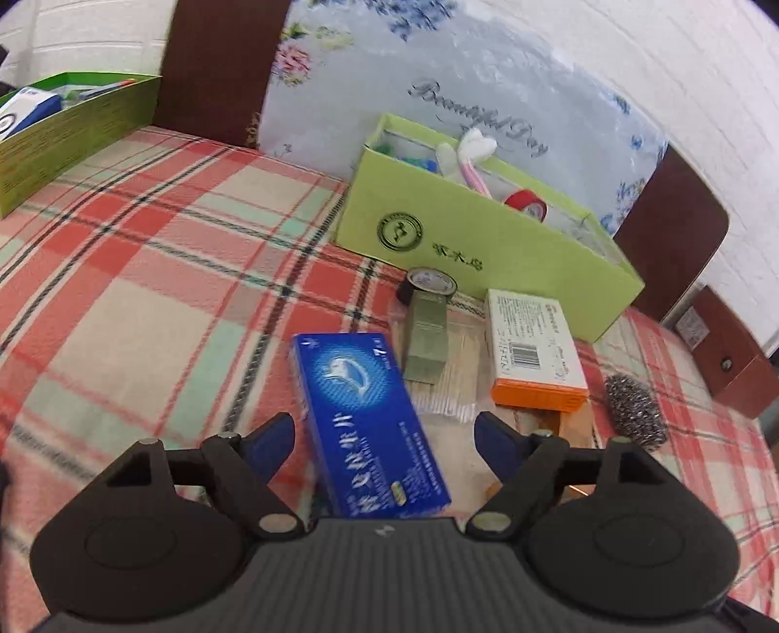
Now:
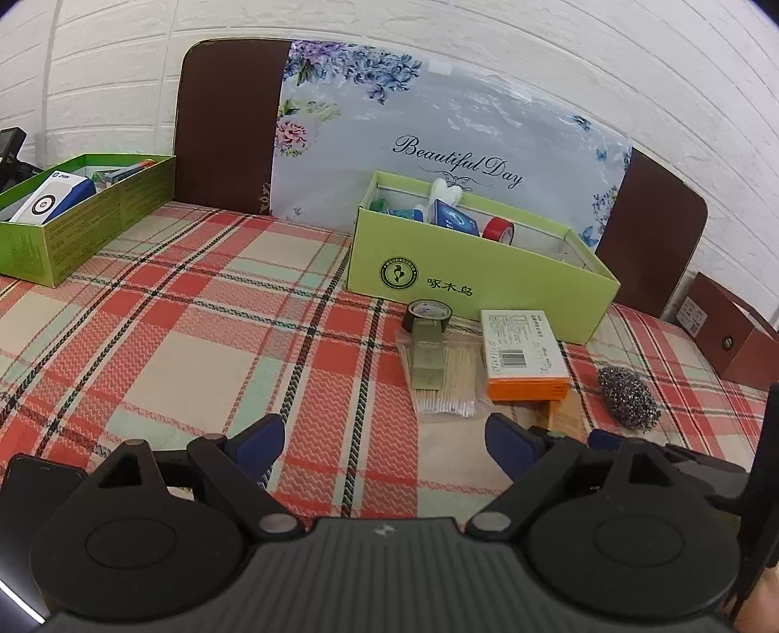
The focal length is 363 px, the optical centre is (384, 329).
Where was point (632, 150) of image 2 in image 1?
[667, 145]
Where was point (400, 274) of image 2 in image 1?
[402, 233]
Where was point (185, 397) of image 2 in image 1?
[120, 368]
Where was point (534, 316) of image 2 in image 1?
[549, 306]
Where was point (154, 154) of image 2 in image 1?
[138, 73]
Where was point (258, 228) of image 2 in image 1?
[240, 162]
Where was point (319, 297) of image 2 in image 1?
[300, 249]
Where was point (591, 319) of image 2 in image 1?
[606, 318]
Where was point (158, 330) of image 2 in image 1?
[103, 276]
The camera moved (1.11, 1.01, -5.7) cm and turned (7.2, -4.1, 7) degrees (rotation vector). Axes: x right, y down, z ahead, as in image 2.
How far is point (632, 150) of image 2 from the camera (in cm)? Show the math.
Same point in image 1: (667, 145)
Lens distortion: too large to triangulate
Depth ≈ 37.9 cm
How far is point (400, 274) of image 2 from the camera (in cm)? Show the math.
Same point in image 1: (402, 233)
Lens distortion: small
With the camera's turn undone = (402, 233) rotated by (-7.2, 4.1, -7) degrees = (418, 277)
Shift in x = 418 - 400 = 18 px
Pixels from centre = 418 - 384 = 34 px
Depth = (focal length * move right - pixels from centre * move ahead) / shift = (363 * 1.11 - 34 * (-5.7)) / 18 = (402.93 - (-193.8)) / 18 = 596.73 / 18 = 33.2 cm
